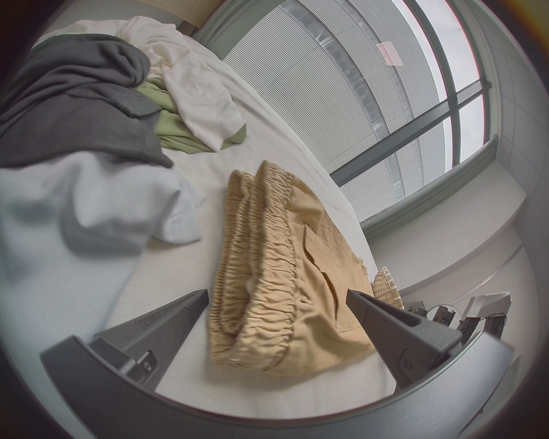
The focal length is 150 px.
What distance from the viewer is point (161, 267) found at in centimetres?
7.3

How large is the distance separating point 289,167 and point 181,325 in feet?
1.112

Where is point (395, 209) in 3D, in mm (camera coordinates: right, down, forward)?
(1389, -121, 1395)

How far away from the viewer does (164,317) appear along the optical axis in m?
0.050

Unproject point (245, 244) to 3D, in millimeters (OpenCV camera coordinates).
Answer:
(-19, 17, 98)

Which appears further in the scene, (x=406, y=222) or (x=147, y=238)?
(x=406, y=222)

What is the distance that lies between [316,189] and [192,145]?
363 mm

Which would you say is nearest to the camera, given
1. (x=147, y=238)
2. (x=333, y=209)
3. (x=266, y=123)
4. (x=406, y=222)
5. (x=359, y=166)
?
(x=147, y=238)

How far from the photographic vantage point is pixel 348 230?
564 mm

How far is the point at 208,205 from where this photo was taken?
0.400 feet

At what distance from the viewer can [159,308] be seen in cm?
5.4

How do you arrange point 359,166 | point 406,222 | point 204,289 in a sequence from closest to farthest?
point 204,289 < point 359,166 < point 406,222

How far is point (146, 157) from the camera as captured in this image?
6.2 centimetres

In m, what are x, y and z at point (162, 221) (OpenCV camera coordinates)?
(-0.057, 0.001, 0.065)

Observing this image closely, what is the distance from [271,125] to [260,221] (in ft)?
1.417

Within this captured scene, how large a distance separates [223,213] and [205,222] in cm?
2.1

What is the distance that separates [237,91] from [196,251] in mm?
485

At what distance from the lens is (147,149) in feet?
0.209

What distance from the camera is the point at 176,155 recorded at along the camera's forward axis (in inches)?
4.63

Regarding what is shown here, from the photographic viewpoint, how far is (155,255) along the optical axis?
0.073m

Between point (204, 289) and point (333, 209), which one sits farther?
point (333, 209)

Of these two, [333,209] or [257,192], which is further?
[333,209]

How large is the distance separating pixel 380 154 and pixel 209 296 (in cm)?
152.0
